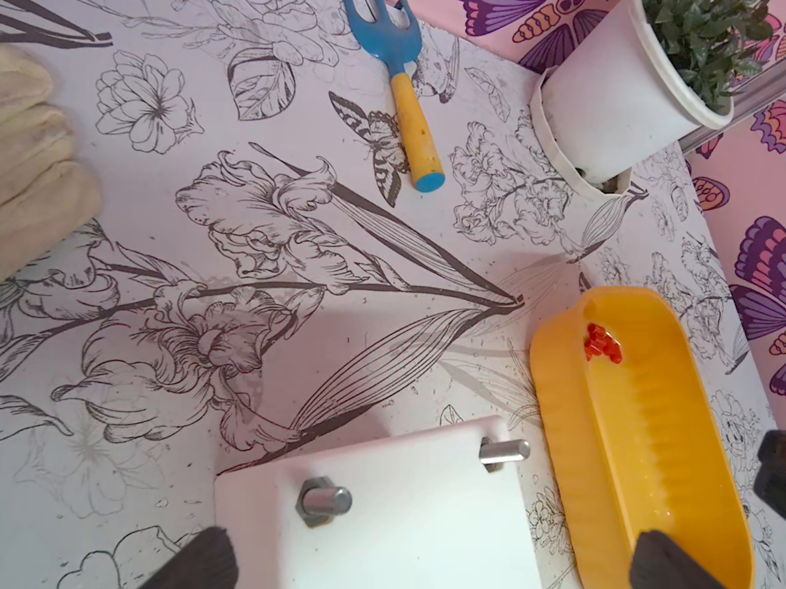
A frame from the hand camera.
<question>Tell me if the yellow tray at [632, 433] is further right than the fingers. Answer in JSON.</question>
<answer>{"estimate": true}</answer>
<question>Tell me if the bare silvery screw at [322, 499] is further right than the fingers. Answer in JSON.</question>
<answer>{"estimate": false}</answer>
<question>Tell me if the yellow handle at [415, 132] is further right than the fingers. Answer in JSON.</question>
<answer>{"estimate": false}</answer>
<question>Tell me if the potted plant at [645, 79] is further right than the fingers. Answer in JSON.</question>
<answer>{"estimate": true}</answer>
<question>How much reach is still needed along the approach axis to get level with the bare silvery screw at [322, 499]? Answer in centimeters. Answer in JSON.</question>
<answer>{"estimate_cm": 4.0}</answer>
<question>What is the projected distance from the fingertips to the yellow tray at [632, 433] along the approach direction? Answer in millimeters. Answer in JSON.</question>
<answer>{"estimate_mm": 272}</answer>
